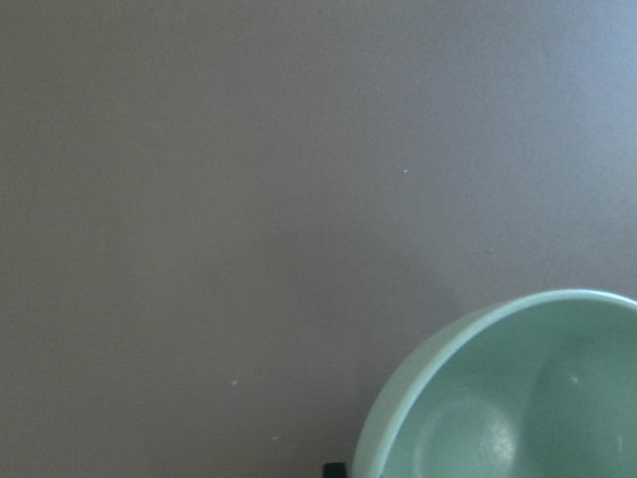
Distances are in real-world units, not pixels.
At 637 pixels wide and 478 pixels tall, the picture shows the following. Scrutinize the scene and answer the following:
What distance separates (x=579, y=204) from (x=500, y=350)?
0.100 meters

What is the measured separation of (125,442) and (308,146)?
0.435 ft

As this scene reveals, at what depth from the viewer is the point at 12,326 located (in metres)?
0.160

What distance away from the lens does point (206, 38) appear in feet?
0.607

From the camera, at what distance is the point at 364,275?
0.197m

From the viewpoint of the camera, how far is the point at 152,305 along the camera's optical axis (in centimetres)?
17.3

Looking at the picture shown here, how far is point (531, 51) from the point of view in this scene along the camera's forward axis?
0.229 m

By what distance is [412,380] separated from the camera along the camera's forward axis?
0.140 metres

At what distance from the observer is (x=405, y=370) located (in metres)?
0.155

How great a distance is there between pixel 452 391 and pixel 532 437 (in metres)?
0.040

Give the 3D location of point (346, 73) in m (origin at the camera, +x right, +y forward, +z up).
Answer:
(0.012, 0.201, 0.073)

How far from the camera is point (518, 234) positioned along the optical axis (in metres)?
0.220

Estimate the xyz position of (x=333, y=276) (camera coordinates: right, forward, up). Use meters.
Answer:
(0.006, 0.193, -0.014)

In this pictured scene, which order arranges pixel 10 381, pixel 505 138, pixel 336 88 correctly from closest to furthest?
pixel 10 381, pixel 336 88, pixel 505 138

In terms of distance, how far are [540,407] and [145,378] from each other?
15.6 centimetres

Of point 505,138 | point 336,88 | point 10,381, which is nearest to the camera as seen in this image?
point 10,381

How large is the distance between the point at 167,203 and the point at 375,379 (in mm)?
111

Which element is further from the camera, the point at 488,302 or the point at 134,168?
the point at 488,302

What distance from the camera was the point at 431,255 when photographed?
207 mm

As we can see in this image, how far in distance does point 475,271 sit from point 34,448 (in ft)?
0.615

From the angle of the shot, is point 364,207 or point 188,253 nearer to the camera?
point 188,253

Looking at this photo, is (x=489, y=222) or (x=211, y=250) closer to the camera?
(x=211, y=250)

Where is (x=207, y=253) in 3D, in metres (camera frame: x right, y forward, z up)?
(-0.043, 0.180, -0.005)
